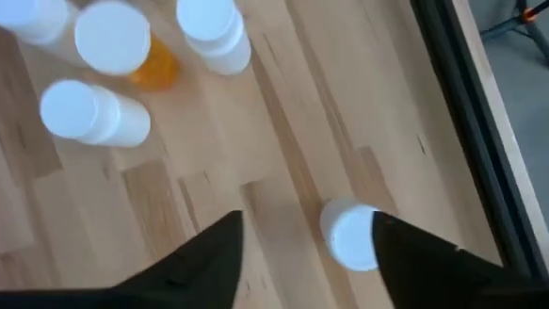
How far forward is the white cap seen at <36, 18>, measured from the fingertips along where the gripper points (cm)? 10.9 cm.
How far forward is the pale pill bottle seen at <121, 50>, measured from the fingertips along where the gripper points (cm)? 10.3 cm.
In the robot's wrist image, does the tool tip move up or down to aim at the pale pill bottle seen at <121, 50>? Up.
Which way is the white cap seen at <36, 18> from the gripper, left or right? Left.
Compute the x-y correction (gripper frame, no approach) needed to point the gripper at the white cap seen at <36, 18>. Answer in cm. 16.2 cm to the left, then 7.8 cm up.
